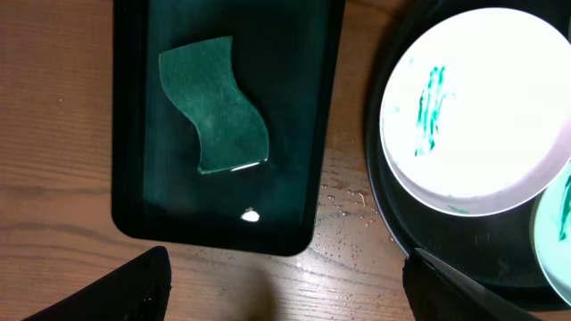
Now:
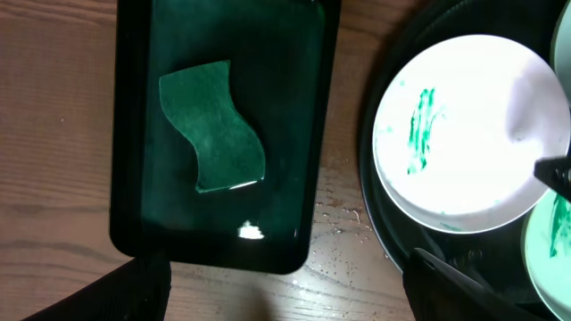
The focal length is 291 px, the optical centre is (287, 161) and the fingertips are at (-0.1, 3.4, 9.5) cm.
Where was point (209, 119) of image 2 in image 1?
[210, 98]
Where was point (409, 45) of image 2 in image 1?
[420, 19]
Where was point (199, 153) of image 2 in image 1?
[201, 133]
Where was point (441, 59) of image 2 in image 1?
[452, 35]
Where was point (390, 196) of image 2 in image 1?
[397, 178]
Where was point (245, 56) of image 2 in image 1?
[249, 32]
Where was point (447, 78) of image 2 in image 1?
[458, 56]
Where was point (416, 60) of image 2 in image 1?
[427, 35]
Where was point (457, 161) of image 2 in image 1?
[466, 142]
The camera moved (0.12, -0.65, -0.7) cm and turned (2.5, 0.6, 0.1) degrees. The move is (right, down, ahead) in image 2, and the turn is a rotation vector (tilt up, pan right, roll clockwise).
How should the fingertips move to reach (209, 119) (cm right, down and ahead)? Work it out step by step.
In image 1: (210, 98)
Lens distortion: small
Without the rotation = (210, 98) rotated by (-2.5, -0.6, -0.1) degrees = (207, 111)
Shift in y = 111 - 119 = -8 px, too small to triangulate
Depth by eye ≈ 26.8 cm
Right of the camera = (x - centre x) * depth / focal length = (209 - 287) * 26.8 / 291 = -7.2 cm
Down from the camera = (y - centre y) * depth / focal length = (119 - 161) * 26.8 / 291 = -3.9 cm
From the fingertips = (right, down, depth) - fingertips = (-7.2, -3.9, 26.8) - (-0.1, 3.4, 9.5) = (-7.1, -7.3, 17.3) cm
Between the fingers? no
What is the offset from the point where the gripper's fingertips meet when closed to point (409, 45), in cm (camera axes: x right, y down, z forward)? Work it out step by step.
In image 1: (420, 19)
Lens distortion: small
Without the rotation = (420, 19) rotated by (-2.5, -0.6, -0.1) degrees = (414, 35)
Shift in y = 35 - 45 = -10 px
Pixels from centre = 35 - 161 = -126 px
Depth = (focal length * move down - pixels from centre * move ahead) / shift = (291 * (-0.65) - (-126) * (-0.7)) / (-10) = (-189.15 - 88.2) / (-10) = -277.35 / (-10) = 27.7 cm
Right of the camera ≈ 11.8 cm
Down from the camera ≈ -11.2 cm
From the fingertips = (right, down, depth) - fingertips = (11.8, -11.2, 27.7) - (-0.1, 3.4, 9.5) = (11.9, -14.6, 18.2) cm
Between the fingers? no
